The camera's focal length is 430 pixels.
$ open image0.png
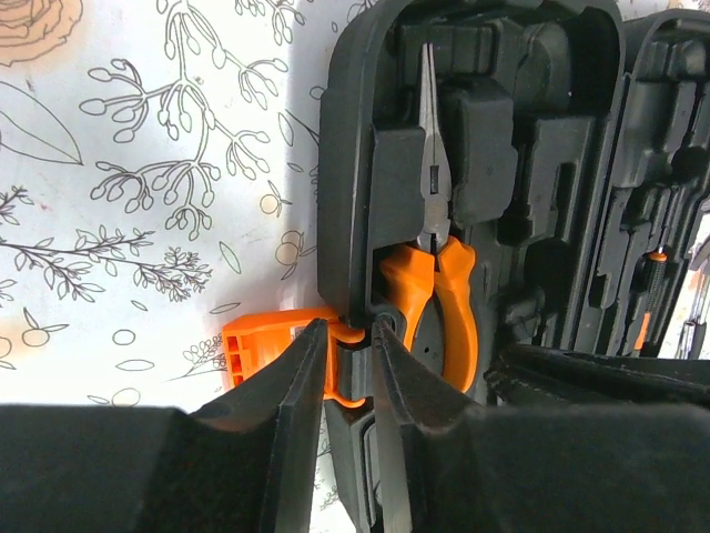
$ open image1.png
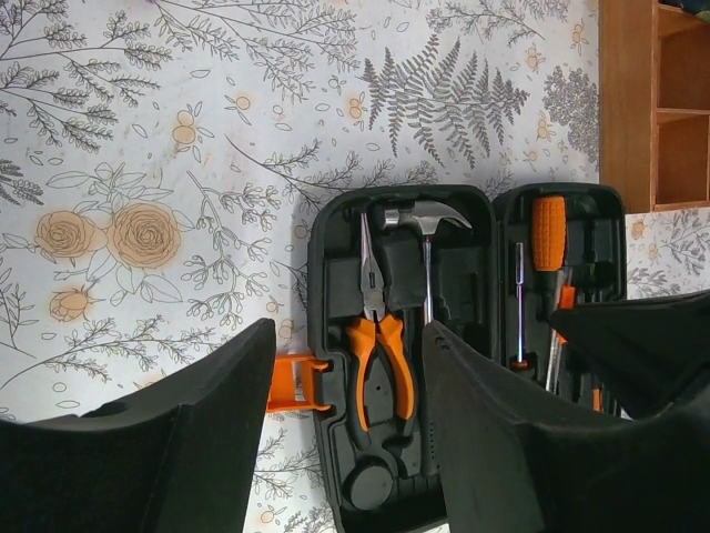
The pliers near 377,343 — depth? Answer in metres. about 0.302 m
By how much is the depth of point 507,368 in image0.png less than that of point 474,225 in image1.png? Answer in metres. 0.150 m
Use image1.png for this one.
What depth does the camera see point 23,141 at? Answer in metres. about 0.226 m
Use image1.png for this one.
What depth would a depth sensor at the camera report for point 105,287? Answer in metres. about 0.248 m
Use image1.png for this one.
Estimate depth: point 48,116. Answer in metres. about 0.230 m
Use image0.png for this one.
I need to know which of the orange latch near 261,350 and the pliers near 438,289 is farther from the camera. the pliers
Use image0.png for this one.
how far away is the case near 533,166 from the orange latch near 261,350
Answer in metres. about 0.135 m
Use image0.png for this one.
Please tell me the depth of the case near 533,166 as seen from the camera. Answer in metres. about 0.184 m
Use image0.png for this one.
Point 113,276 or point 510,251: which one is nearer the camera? point 113,276
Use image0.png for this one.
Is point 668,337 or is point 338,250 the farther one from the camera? point 668,337
